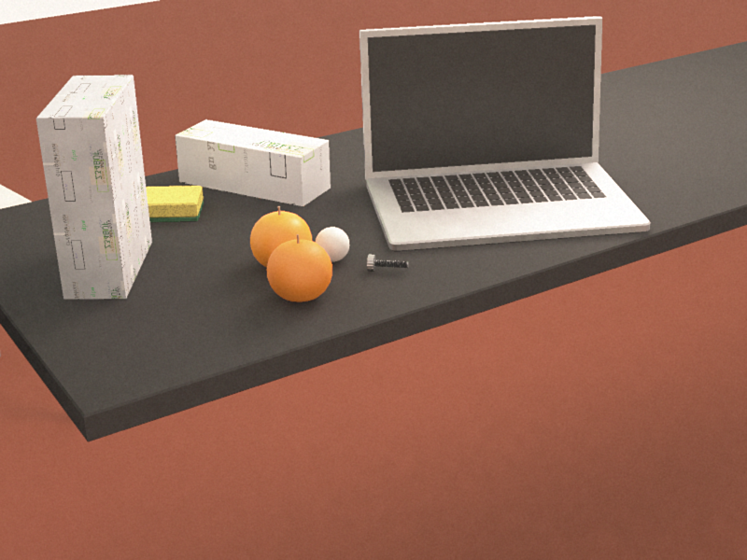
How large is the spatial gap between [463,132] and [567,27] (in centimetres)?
19.0

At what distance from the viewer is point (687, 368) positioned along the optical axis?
2643 millimetres

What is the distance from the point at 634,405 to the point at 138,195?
1.463 m

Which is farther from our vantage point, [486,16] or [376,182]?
[486,16]

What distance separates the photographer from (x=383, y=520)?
85.70 inches

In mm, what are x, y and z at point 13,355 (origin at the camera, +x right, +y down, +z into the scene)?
(-840, 175, 2754)

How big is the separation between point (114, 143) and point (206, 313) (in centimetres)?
20.4

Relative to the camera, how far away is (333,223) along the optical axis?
1469 mm

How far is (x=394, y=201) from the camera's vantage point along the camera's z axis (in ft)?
4.916

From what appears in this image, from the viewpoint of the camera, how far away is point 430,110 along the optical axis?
1.551 meters

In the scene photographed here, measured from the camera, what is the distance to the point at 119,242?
4.160 feet

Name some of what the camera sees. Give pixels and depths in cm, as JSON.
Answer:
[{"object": "laptop", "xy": [487, 134], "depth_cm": 157.3}, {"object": "sponge", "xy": [175, 203], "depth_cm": 147.2}]

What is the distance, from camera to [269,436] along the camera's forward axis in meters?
2.431

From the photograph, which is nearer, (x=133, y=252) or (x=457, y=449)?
(x=133, y=252)

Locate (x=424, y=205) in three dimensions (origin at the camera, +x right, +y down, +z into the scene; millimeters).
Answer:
(64, -93, 1480)

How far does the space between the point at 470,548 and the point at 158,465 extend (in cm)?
65.8

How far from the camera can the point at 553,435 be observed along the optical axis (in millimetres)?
2414

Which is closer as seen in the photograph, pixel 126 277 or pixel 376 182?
pixel 126 277
